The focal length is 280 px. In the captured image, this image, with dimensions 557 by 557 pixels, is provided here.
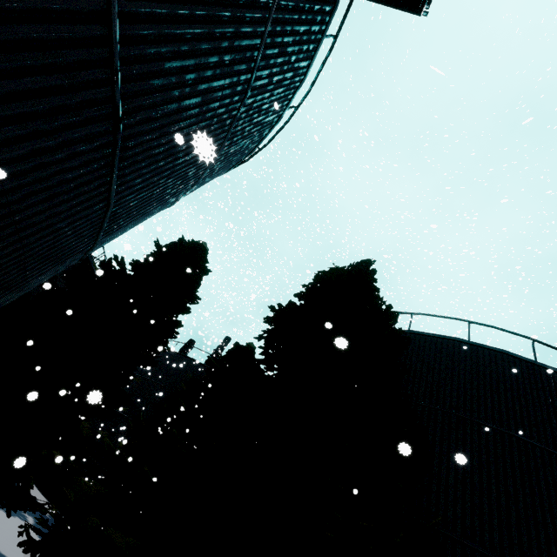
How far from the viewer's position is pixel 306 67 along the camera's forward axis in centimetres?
732

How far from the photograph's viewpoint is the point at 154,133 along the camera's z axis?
4137 millimetres

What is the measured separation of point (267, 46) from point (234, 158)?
12.2ft

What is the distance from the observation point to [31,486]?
959cm

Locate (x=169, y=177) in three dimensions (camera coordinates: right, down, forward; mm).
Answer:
(-2206, -2030, 5625)

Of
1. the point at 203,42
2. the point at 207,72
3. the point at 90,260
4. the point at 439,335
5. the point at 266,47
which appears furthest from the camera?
the point at 90,260

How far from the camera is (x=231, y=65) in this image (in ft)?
15.1

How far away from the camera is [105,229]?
5410 mm

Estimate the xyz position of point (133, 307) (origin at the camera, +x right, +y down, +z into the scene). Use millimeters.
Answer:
(-6065, 1220, 11656)

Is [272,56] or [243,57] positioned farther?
[272,56]

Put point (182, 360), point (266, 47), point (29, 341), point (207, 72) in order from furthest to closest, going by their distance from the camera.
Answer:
point (182, 360) → point (29, 341) → point (266, 47) → point (207, 72)

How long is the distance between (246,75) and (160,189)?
9.03 ft

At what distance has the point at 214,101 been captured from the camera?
4.83 metres

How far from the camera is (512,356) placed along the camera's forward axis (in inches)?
388

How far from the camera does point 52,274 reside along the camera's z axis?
5.89 meters

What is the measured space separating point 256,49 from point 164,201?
3.77 metres

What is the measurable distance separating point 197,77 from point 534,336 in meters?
11.4

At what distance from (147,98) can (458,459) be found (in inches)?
268

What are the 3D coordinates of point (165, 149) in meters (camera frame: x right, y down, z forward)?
(-1.90, -2.18, 4.70)

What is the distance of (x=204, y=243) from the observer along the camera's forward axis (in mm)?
16797

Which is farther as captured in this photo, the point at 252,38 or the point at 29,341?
the point at 29,341

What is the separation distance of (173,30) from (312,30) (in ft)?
14.8

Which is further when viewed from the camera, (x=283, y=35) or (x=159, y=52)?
(x=283, y=35)
